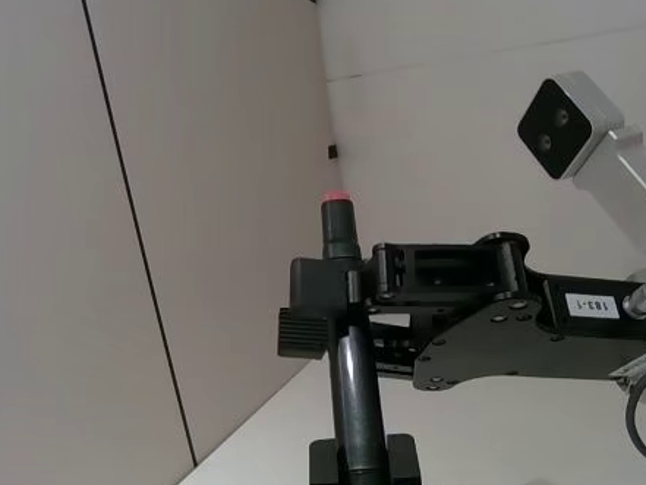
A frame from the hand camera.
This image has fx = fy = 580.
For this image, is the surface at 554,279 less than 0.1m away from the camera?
nope

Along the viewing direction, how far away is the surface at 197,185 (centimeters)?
about 56.6cm

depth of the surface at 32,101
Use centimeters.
about 41.2cm

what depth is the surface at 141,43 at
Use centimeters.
about 50.3cm

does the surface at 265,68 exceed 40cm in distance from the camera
yep

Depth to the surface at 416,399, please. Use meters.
about 0.625m

